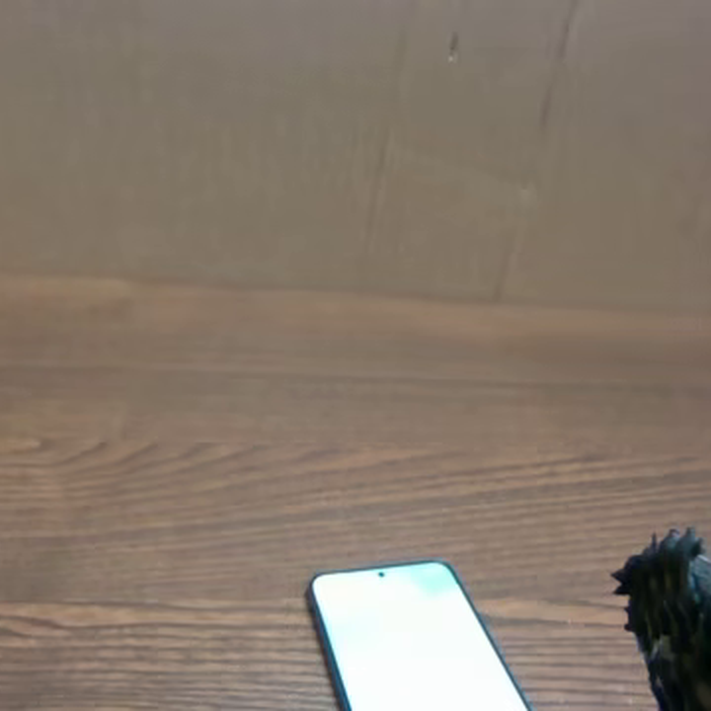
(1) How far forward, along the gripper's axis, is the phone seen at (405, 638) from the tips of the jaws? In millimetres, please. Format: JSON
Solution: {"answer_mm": 132}
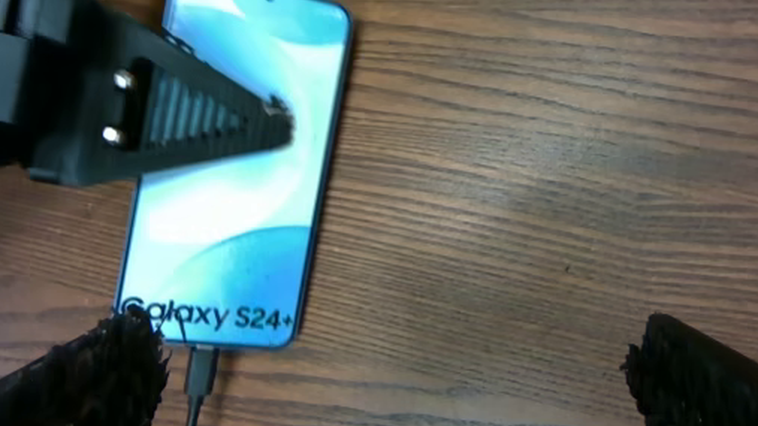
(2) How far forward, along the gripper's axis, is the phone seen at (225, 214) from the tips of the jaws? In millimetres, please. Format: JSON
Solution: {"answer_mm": 109}
